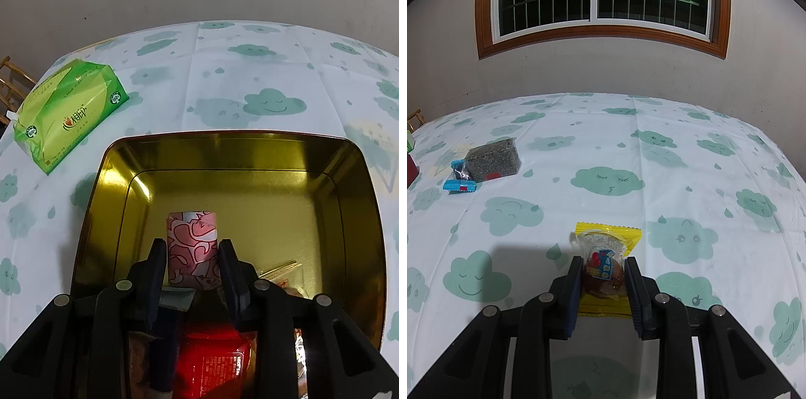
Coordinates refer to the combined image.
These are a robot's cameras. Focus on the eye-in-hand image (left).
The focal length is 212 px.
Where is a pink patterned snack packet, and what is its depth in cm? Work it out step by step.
Pixel: (191, 229)
Opposite edges: (190, 211), (194, 288)
Apparent span = sqrt((194 - 190)^2 + (288 - 211)^2) = 77 px
Physical span: about 4.7 cm
Distance = focal length * physical span / apparent span = 212 * 4.7 / 77 = 12.9 cm
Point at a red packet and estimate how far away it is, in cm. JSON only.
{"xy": [213, 363], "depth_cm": 9.9}
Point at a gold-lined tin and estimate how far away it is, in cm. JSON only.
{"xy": [227, 135], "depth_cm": 12.7}
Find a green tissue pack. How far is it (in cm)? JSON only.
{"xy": [69, 116], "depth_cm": 18.4}
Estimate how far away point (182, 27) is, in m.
0.317
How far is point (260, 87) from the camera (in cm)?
20.8
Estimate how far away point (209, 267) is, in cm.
11.8
